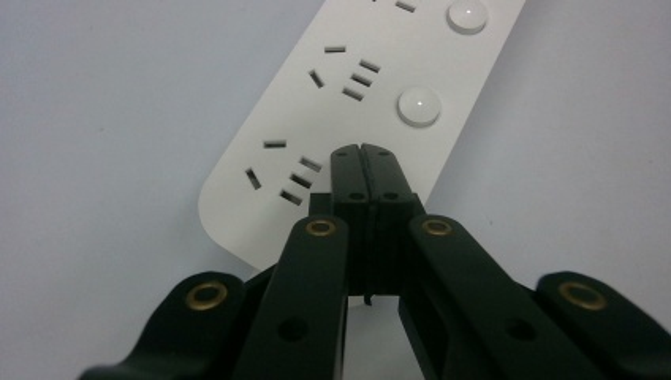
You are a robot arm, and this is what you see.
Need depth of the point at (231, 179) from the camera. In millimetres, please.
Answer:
120
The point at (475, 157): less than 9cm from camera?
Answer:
No.
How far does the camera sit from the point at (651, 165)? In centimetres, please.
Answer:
14.4
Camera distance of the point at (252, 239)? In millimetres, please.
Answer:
115
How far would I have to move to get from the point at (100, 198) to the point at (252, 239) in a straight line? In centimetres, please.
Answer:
8.5
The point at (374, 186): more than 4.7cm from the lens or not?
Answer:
Yes.
